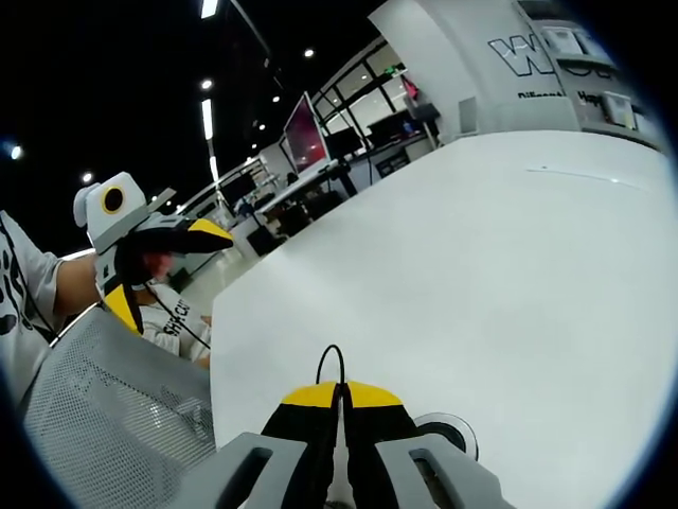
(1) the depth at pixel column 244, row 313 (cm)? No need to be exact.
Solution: about 32 cm
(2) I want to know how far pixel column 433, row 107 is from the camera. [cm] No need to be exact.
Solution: about 171 cm
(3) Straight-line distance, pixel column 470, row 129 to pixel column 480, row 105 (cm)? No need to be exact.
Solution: about 29 cm
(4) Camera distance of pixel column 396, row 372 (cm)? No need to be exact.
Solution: about 13 cm
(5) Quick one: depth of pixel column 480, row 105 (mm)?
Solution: about 1306 mm
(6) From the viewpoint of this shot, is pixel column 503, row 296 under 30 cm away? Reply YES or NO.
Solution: YES
